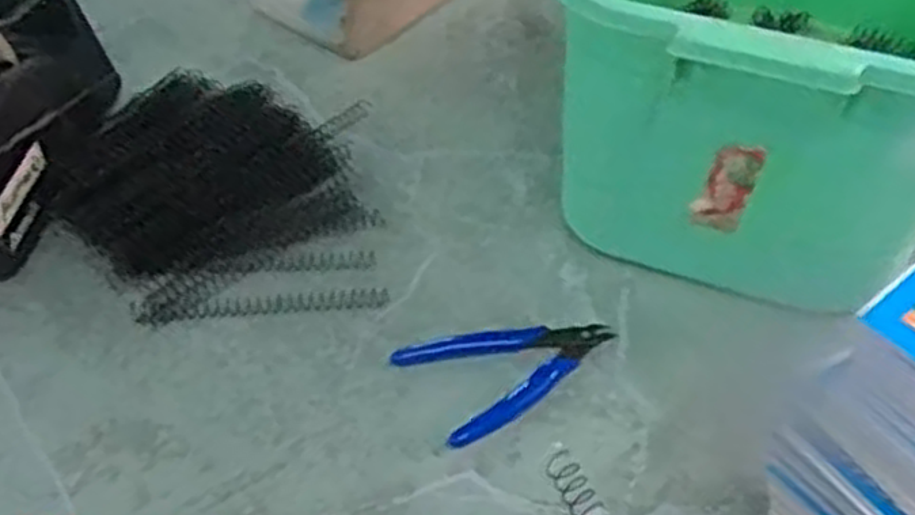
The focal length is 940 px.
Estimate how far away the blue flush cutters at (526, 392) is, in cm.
54.6
